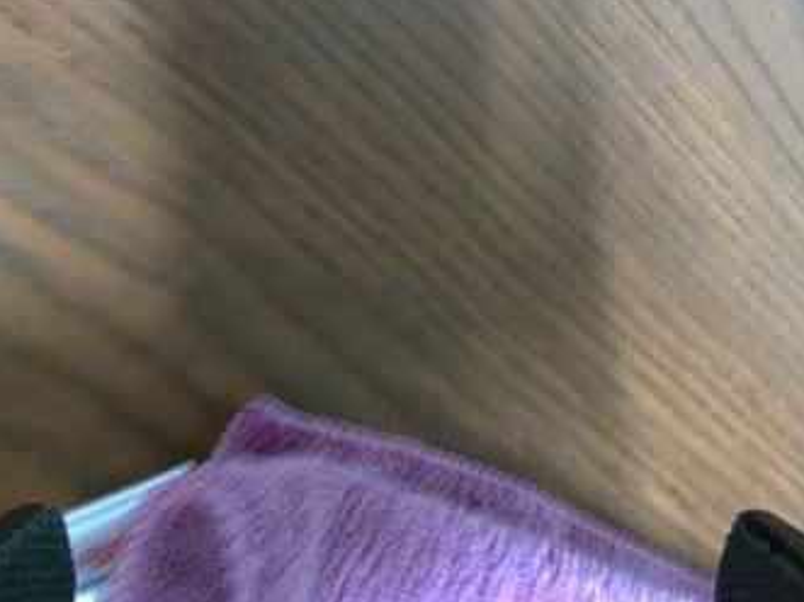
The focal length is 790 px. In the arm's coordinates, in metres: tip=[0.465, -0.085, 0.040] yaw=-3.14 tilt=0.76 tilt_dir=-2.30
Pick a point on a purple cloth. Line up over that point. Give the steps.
Purple cloth: at (350, 569)
Going straight down, the gripper lands at: (234, 483)
Gap right in the picture ≈ 0.023 m
Gap up in the picture ≈ -0.018 m
Picture right, in the arm's axes = (cos(yaw), sin(yaw)) = (cos(-3.14), sin(-3.14)) = (-1.000, -0.002)
Picture up, in the arm's axes = (-sin(yaw), cos(yaw)) = (0.002, -1.000)
Move = gap right * picture right + gap up * picture up = 0.023 * (-1.000, -0.002) + (-0.018) * (0.002, -1.000) = (-0.023, 0.018) m
New position = tip + move = (0.465, -0.085) + (-0.023, 0.018) = (0.442, -0.067) m
Length of the move = sqrt((-0.023)^2 + 0.018^2) = 0.029 m
Lined up before the move (within 0.02 m)? 0.029 >= 0.02, so no
